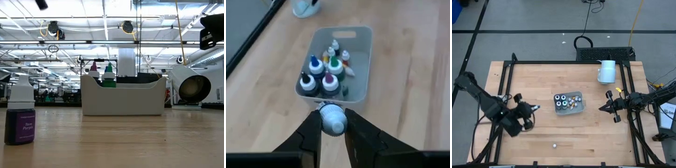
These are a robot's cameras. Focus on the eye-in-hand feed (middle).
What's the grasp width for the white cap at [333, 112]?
0.013m
